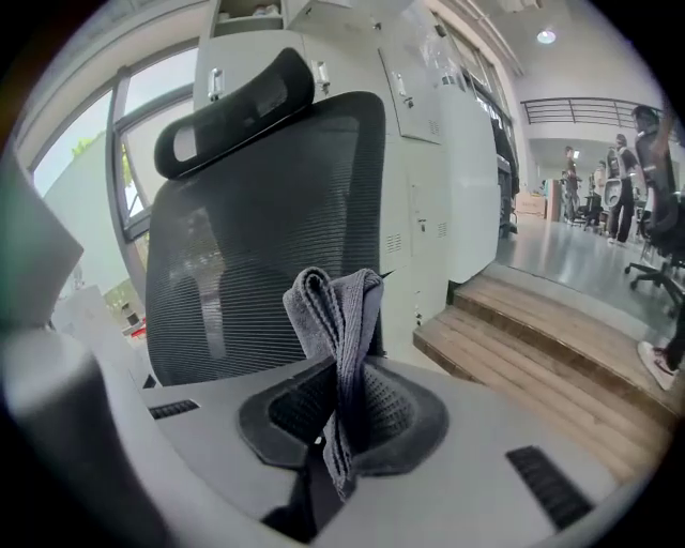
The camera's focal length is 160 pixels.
For this image, determine the depth of point 394,385. (in inches) A rough figure will do. -> 3
distance from camera to the cloth @ 336,317, in inches? A rough figure will do. -> 4
Can you tell how far point 390,370 is from the camera, in inches? A rough figure will do. -> 3
